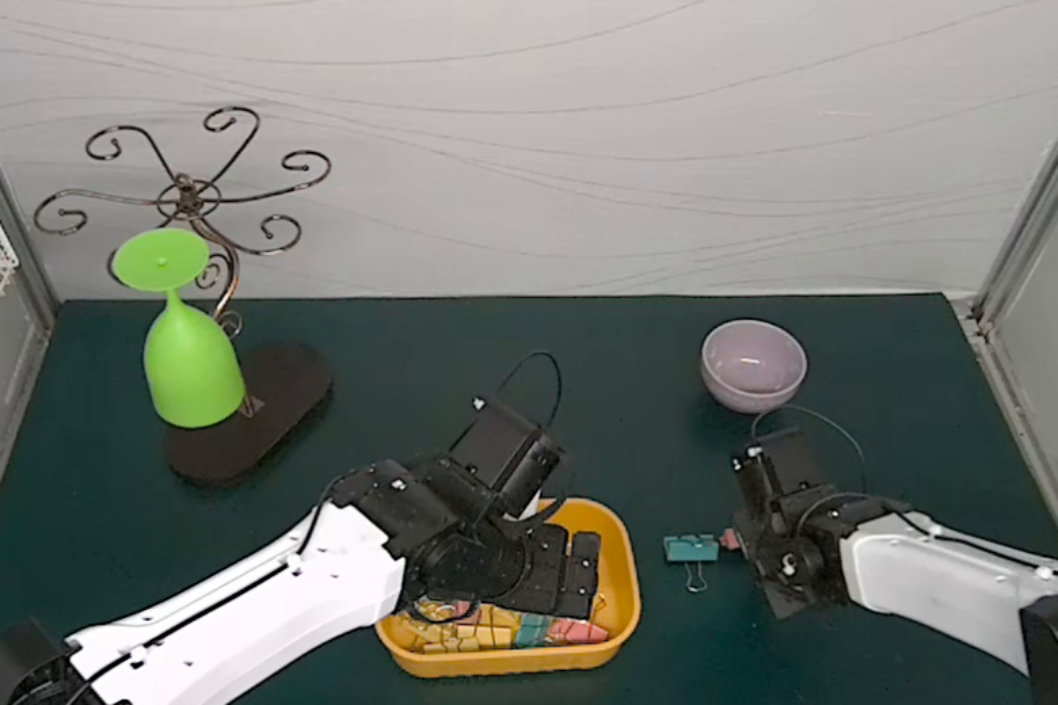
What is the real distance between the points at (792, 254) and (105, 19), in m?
0.818
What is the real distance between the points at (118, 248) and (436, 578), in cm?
40.9
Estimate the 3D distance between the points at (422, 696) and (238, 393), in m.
0.329
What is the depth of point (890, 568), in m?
0.647
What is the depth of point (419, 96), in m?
1.051
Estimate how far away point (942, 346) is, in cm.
121.8
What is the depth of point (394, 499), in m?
0.596
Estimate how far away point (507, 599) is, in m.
0.740
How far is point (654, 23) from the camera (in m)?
0.994
